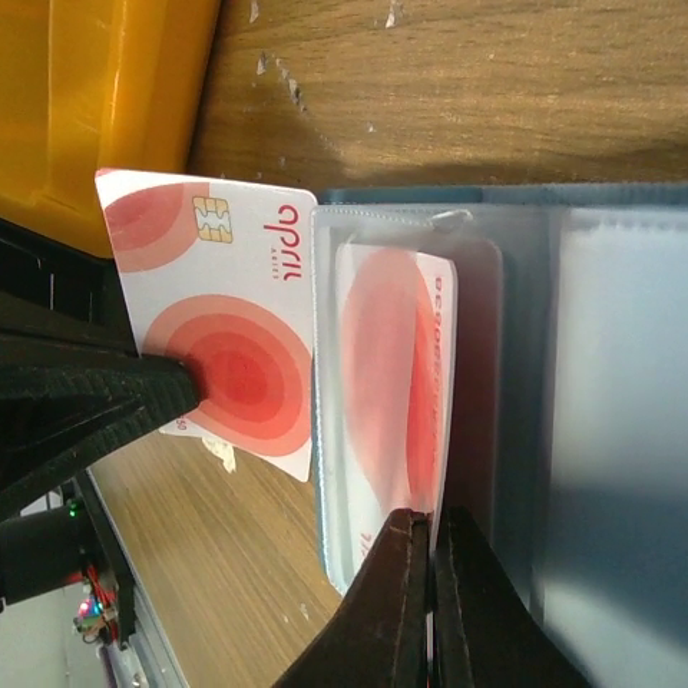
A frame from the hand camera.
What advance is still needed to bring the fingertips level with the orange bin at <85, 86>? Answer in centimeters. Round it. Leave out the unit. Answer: 10
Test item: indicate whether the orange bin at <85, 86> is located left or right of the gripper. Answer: left
